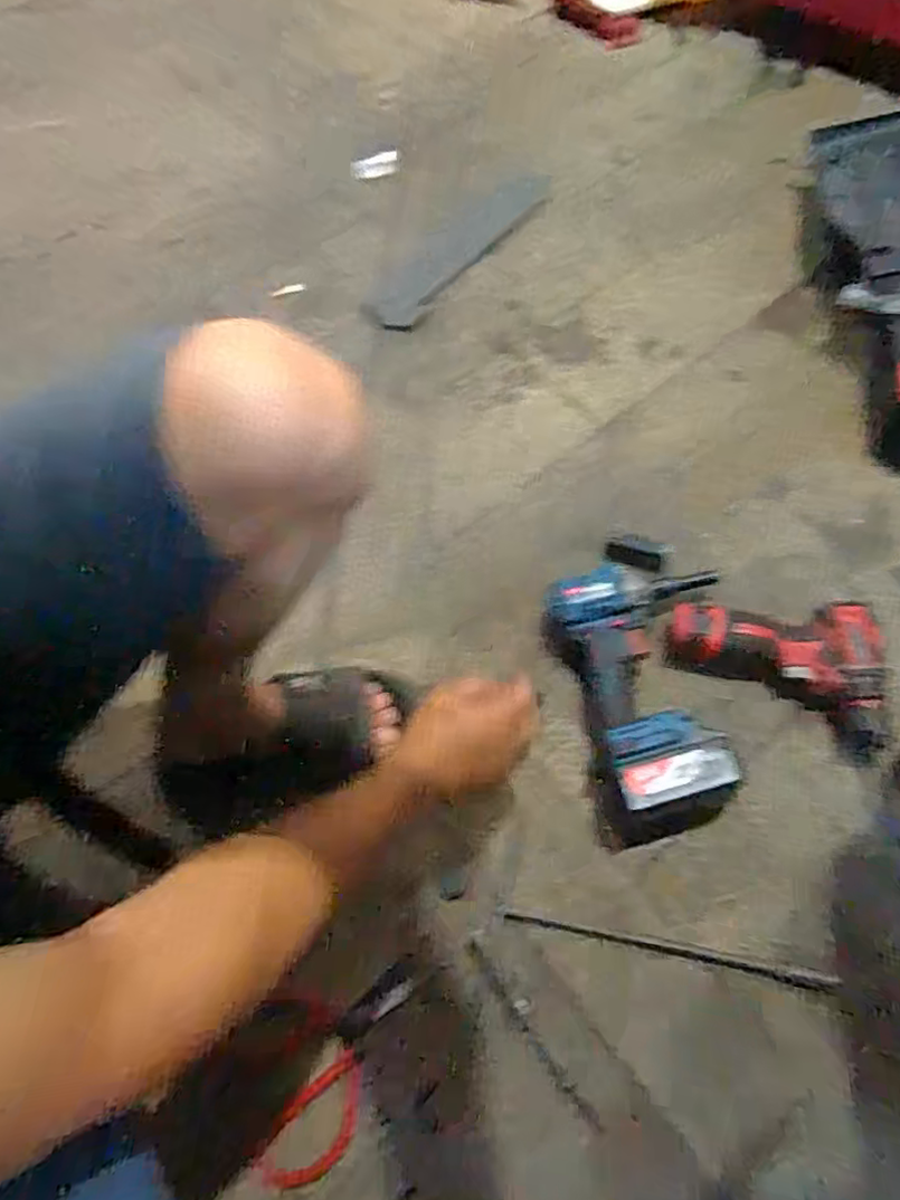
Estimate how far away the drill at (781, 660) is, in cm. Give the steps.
Opposite edges: (670, 612), (890, 724)
Real size: about 24.1 cm
Apparent size = sqrt((890 - 670)^2 + (724 - 612)^2) = 247 px
Focal length: about 690 px
Distance = focal length * real size / apparent size = 690 * 24.1 / 247 = 67.3 cm
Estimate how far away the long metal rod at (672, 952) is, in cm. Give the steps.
Opposite edges: (502, 914), (838, 988)
Real size: about 28.8 cm
Apparent size = sqrt((838 - 502)^2 + (988 - 914)^2) = 344 px
Distance = focal length * real size / apparent size = 690 * 28.8 / 344 = 57.8 cm
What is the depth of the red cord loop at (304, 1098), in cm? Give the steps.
Opposite edges: (353, 1049), (270, 1188)
Real size: about 12.4 cm
Apparent size = sqrt((353 - 270)^2 + (1188 - 1049)^2) = 162 px
Distance = focal length * real size / apparent size = 690 * 12.4 / 162 = 52.8 cm
